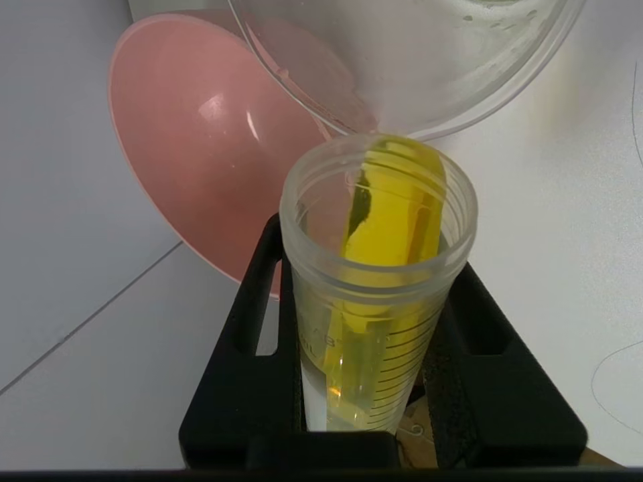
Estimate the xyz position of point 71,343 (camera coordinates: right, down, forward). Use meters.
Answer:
(-0.205, 0.084, 0.350)

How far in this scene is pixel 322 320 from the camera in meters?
0.09

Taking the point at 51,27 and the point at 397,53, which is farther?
the point at 51,27

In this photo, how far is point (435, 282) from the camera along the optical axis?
0.277 ft

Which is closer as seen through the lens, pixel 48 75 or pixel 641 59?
pixel 641 59

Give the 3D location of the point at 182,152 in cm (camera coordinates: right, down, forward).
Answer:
(-8.3, -5.3, 25.8)

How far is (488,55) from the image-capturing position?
7.28 inches

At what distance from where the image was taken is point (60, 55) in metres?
0.25

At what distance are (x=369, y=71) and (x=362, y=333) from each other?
0.556ft

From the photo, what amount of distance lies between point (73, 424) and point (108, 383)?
0.04 m

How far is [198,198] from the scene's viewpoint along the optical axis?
266 mm

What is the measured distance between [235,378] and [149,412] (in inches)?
19.44

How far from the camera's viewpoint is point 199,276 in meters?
0.48

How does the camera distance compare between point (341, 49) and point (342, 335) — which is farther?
point (341, 49)

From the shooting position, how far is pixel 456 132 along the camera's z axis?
21.2cm

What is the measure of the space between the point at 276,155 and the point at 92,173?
0.455ft

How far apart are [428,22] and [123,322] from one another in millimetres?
355

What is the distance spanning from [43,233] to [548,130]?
0.31m

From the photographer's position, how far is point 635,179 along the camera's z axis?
0.18m

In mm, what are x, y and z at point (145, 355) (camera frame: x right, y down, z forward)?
(-184, 120, 449)

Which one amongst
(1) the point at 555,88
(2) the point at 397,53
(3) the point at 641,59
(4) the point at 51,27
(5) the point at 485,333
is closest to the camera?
(5) the point at 485,333

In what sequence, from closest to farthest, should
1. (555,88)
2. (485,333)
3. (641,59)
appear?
(485,333)
(641,59)
(555,88)

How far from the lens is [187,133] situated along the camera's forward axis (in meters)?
0.25
